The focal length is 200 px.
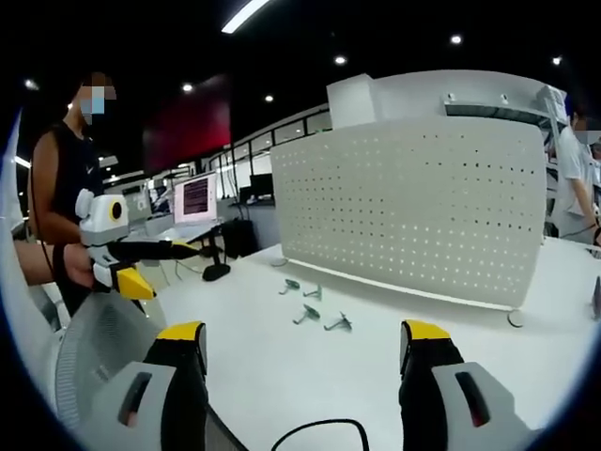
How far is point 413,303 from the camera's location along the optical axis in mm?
356

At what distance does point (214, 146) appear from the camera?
25.74 inches

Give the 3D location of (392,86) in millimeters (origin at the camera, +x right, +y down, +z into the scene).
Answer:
(1264, -2088, 2065)

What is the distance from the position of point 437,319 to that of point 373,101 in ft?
9.311

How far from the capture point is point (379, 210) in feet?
1.318

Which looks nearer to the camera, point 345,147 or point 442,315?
point 442,315

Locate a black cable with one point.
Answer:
(338, 421)

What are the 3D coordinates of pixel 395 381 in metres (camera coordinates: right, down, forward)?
(0.126, 0.204, 0.194)

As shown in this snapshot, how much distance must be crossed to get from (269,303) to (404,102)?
9.603ft

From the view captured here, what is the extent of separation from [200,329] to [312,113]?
171.33 inches

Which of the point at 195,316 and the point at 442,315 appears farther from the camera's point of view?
the point at 195,316

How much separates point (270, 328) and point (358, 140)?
426mm

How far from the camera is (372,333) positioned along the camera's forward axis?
0.986ft

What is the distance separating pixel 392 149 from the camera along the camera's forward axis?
1.127ft

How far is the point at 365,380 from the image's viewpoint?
0.685 ft

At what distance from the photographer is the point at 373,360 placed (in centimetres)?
24.2

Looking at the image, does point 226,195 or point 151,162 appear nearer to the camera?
point 151,162

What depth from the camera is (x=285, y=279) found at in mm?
537
